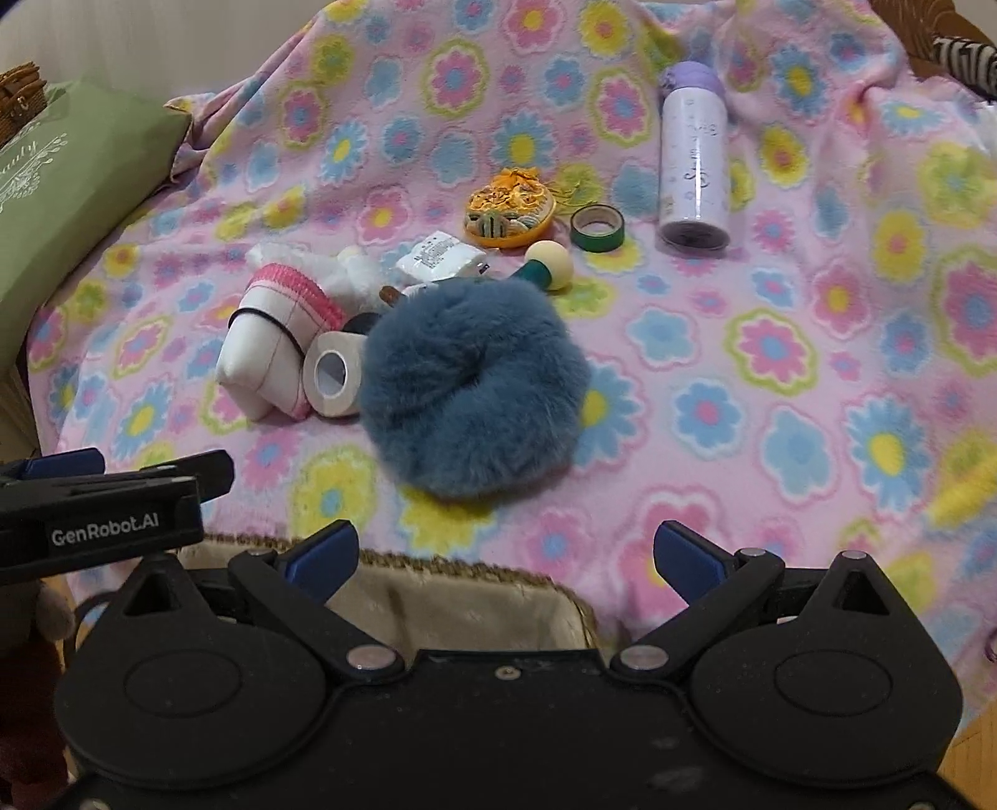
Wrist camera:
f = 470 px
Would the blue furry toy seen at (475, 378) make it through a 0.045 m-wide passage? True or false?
false
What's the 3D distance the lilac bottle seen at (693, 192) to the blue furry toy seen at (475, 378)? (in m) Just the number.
0.257
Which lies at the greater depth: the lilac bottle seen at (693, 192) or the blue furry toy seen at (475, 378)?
lilac bottle
